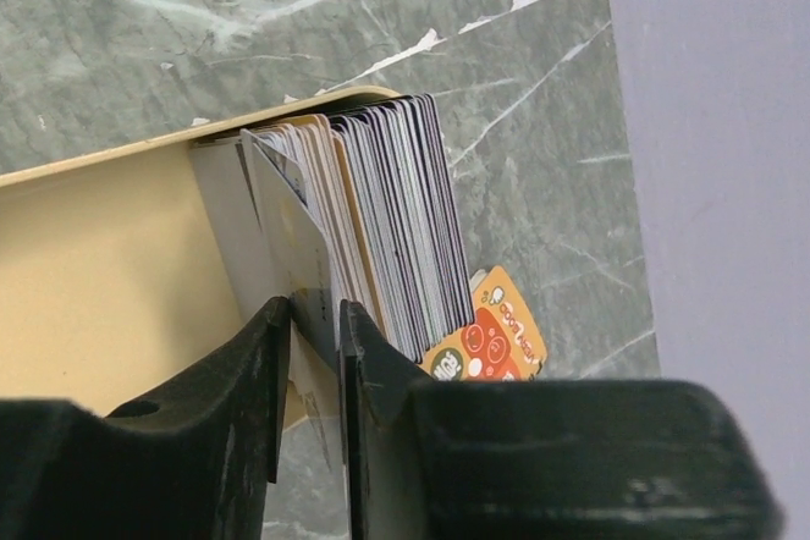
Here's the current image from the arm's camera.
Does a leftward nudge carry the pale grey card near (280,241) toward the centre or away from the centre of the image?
Away from the centre
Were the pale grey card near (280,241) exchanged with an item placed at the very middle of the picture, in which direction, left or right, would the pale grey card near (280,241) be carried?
Right
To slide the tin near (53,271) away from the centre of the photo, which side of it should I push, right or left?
Right
